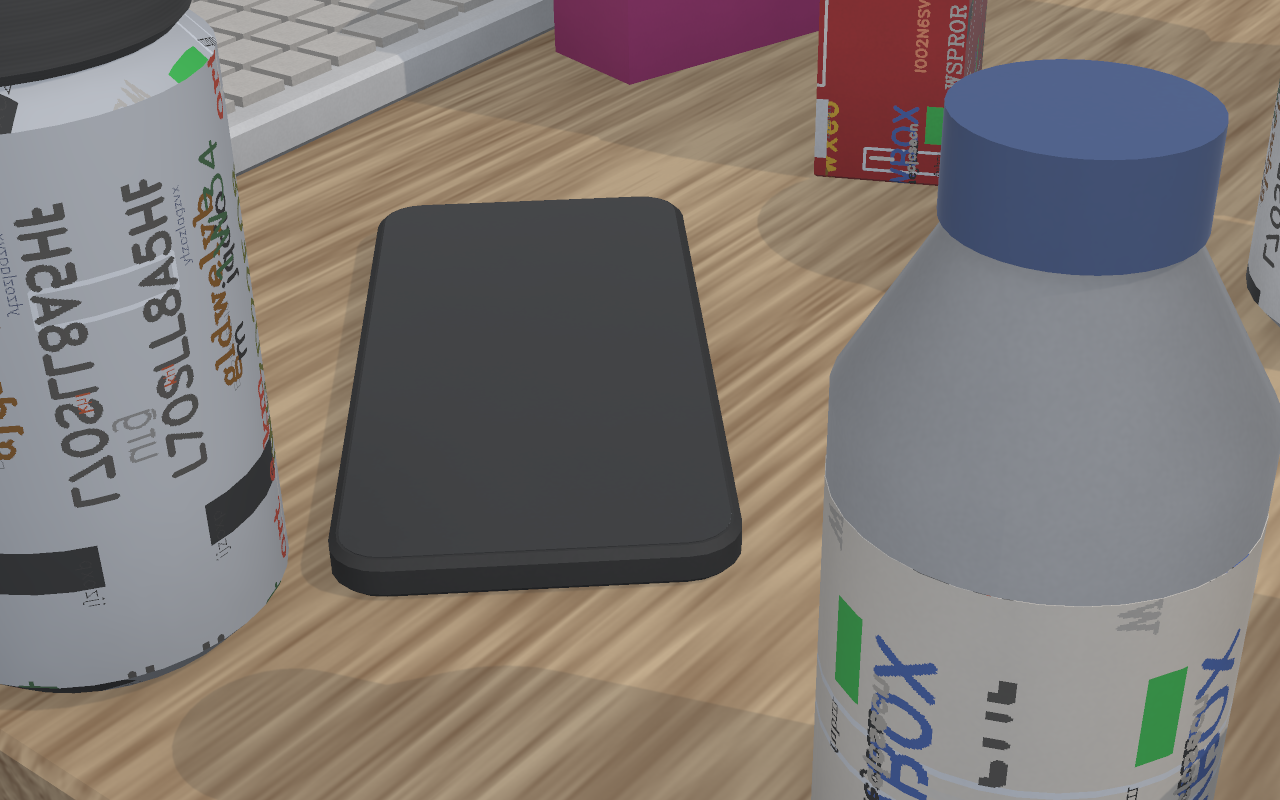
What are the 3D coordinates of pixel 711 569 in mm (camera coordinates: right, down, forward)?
(13, 30, 315)

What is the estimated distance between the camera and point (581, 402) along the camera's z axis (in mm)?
355

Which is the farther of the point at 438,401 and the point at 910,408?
the point at 438,401

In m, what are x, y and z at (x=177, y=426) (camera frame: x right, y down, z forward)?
(-0.071, 0.004, 0.272)

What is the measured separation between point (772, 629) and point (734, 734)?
0.028 metres

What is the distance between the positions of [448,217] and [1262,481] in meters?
0.269

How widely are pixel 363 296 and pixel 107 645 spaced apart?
14.9 cm

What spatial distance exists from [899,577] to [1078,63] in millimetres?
62

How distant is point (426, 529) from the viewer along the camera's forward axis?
1.042 ft

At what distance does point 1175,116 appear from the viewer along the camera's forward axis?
189 millimetres

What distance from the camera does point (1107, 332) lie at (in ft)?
0.616

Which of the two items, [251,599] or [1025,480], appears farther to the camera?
[251,599]

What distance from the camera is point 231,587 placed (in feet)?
0.961

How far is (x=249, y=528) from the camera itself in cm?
29.4

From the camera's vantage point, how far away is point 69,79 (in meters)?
0.244

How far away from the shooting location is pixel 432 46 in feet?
1.735

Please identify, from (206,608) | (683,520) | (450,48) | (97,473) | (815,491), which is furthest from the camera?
(450,48)
